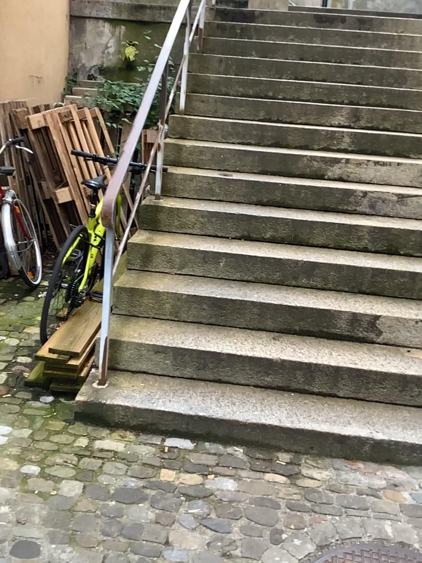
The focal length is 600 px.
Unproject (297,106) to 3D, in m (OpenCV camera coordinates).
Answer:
(0.69, -1.41, 4.79)

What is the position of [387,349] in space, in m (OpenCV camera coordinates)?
(0.89, 0.34, 3.07)

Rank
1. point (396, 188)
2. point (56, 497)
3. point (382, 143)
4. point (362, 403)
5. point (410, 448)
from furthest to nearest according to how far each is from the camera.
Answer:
point (382, 143) > point (396, 188) > point (362, 403) > point (410, 448) > point (56, 497)

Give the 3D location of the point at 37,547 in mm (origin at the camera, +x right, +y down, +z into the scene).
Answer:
(-570, 871, 2006)

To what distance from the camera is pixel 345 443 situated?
2.68 m

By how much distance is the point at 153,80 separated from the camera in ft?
11.3

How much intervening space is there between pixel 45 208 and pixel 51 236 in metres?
0.23

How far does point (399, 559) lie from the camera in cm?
213

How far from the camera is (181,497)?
2319 mm

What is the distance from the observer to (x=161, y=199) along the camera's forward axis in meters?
3.84

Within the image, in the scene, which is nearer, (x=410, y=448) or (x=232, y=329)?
(x=410, y=448)

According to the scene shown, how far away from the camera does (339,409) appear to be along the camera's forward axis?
111 inches

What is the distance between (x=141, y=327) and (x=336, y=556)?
1441mm

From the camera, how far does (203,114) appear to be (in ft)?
15.3

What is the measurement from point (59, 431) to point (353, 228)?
2.10 meters

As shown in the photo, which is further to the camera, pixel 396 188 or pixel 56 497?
pixel 396 188

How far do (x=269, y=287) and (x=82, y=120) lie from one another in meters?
2.10

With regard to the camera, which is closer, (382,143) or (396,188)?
(396,188)

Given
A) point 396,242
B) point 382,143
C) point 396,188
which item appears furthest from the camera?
point 382,143

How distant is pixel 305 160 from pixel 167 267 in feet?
4.82

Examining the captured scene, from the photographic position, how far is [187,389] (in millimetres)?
2890

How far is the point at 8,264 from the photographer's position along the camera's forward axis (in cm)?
421

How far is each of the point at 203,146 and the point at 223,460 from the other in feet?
8.09
